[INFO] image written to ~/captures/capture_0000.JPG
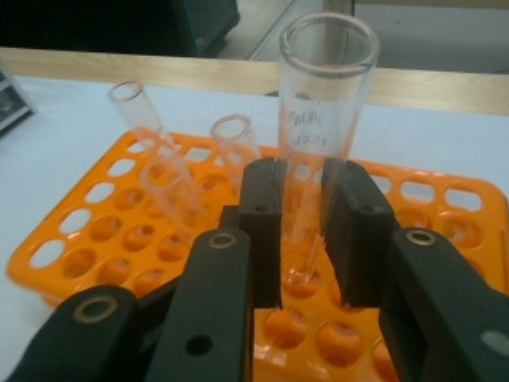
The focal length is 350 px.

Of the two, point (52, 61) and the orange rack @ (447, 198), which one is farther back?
point (52, 61)

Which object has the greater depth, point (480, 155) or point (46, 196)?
point (46, 196)

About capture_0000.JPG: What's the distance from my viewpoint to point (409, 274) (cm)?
6.4 cm

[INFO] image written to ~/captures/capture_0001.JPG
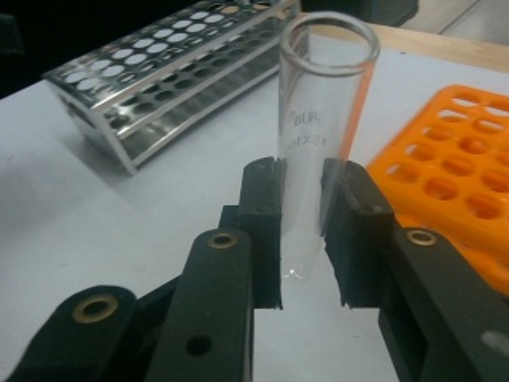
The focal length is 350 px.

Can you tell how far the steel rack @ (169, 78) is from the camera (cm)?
32.3 cm

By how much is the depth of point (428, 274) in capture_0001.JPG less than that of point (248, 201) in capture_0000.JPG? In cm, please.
2.2 cm

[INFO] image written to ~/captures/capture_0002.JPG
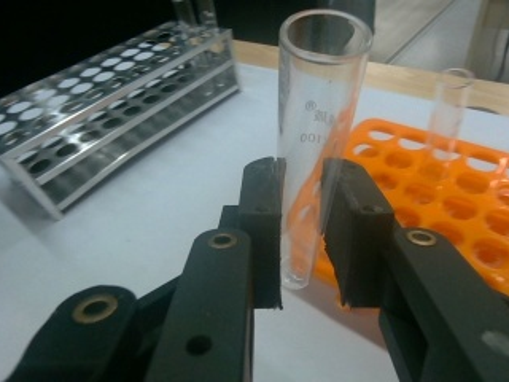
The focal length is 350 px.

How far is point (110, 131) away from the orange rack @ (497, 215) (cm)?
30.0 cm

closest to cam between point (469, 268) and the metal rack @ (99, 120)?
point (469, 268)

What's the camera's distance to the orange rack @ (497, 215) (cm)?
17.7 cm

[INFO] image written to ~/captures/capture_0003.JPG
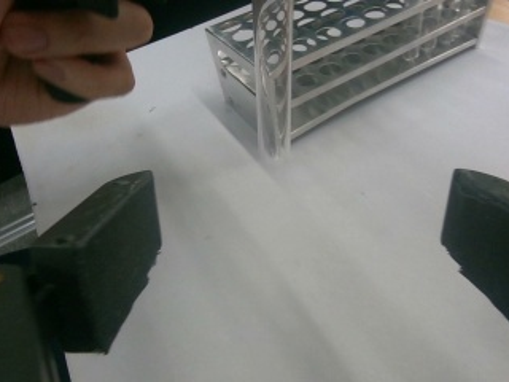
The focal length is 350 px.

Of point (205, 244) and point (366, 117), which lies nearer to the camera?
point (205, 244)

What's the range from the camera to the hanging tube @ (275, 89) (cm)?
24.5 cm

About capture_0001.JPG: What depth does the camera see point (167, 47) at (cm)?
31.9 cm

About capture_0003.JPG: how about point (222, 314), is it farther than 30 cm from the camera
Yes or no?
no

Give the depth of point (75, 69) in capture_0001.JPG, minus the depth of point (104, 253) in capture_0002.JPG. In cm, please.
4.9 cm

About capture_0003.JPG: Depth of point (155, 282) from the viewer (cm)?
22.5 cm

